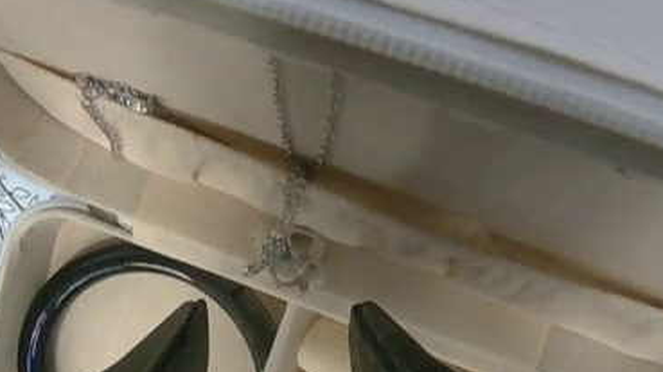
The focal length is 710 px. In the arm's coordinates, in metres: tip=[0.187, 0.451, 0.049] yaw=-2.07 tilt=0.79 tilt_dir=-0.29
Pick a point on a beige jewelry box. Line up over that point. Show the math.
Beige jewelry box: at (586, 178)
Spot straight below the gripper: (289, 308)
Error right in the picture ≈ 0.051 m
Error up in the picture ≈ 0.031 m
Picture right, in the arm's axes = (cos(yaw), sin(yaw)) = (cos(-2.07), sin(-2.07)) = (-0.479, -0.878)
Picture up, in the arm's axes = (-sin(yaw), cos(yaw)) = (0.878, -0.479)
Move = error right × picture right + error up × picture up = 0.051 × (-0.479, -0.878) + 0.031 × (0.878, -0.479) = (0.003, -0.060) m
New position = tip + move = (0.187, 0.451) + (0.003, -0.060) = (0.190, 0.391) m
Distance to move = √(0.003² + (-0.060)²) = 0.060 m
Lined up to begin with (within 0.02 m)? 0.060 ≥ 0.02, so no
